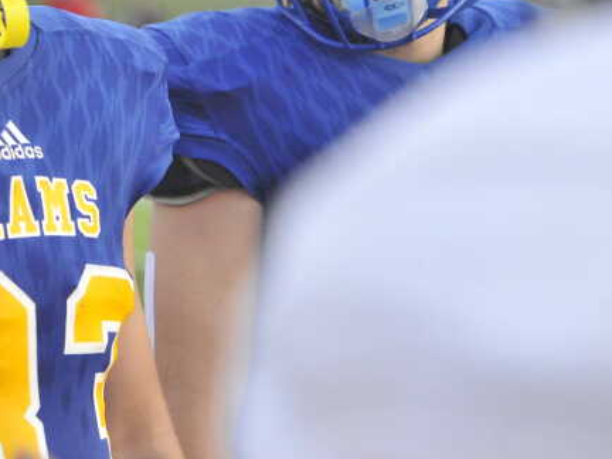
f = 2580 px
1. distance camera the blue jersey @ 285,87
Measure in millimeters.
The depth of the blue jersey @ 285,87 is 2280 mm.
